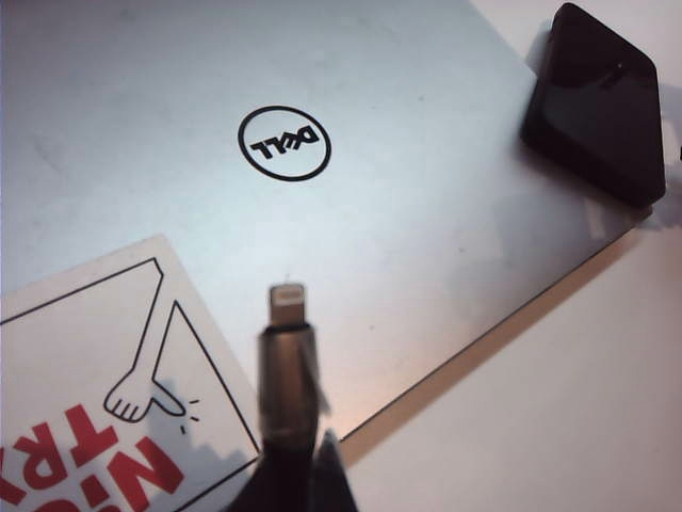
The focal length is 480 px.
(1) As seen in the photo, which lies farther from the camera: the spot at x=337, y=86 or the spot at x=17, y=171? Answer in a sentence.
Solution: Of the pair the spot at x=337, y=86 and the spot at x=17, y=171, the one farther out is the spot at x=337, y=86.
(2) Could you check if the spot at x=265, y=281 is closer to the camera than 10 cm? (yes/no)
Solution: No.
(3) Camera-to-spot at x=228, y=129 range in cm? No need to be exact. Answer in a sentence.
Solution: The camera sees the spot at x=228, y=129 at a depth of 21 cm.
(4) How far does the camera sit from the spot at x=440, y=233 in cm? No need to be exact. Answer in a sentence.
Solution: Relative to the camera, the spot at x=440, y=233 sits at a depth of 21 cm.
